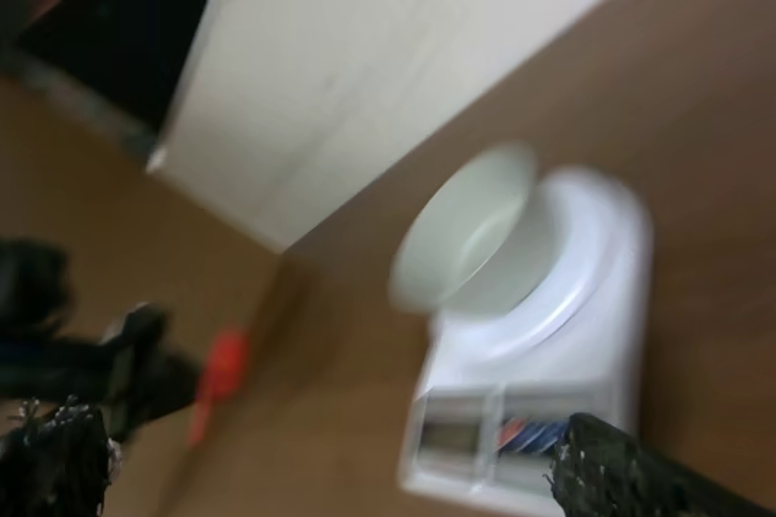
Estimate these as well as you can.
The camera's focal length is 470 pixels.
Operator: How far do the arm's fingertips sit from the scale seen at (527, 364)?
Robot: 21.6 centimeters
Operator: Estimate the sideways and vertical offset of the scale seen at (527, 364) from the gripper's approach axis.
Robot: right 11.1 centimeters, down 10.0 centimeters
